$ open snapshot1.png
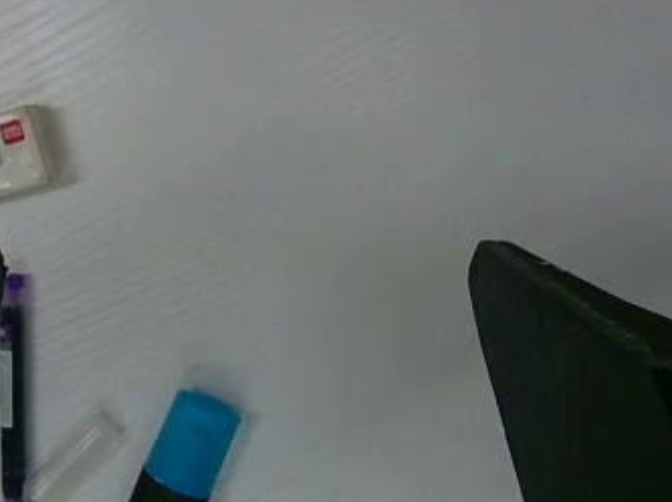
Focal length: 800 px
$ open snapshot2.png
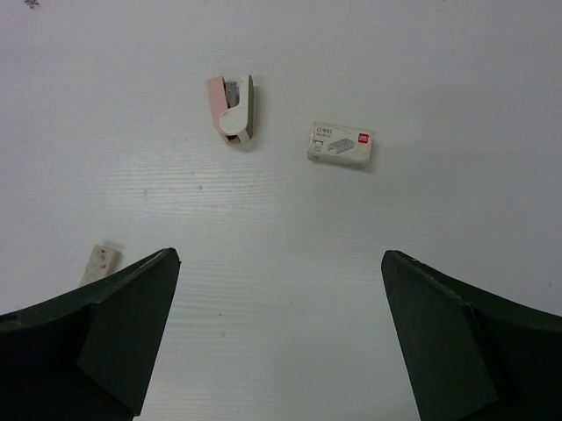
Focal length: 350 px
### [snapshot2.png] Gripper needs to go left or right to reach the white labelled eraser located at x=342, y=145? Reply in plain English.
Right, no doubt.

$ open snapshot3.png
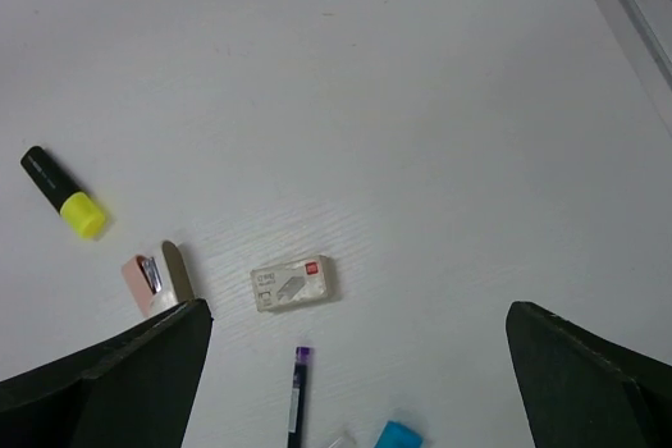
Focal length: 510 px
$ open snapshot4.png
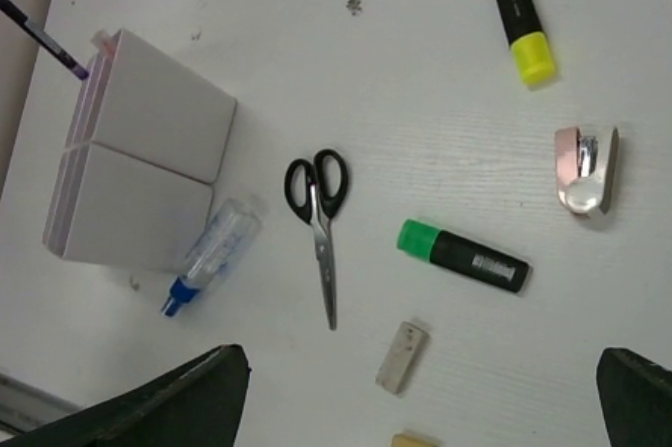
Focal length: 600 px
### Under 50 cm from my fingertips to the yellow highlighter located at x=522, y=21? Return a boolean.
True

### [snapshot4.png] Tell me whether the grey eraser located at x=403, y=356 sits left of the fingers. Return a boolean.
True

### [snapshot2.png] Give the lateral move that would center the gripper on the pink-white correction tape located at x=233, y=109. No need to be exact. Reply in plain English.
4 cm left, more or less.

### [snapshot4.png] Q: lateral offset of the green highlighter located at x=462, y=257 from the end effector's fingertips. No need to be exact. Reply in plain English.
Should be 3 cm right.

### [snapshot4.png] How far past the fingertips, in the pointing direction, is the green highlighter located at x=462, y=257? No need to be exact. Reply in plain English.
I'd say 22 cm.

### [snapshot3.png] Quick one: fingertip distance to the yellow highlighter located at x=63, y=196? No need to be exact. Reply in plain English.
That's about 36 cm.

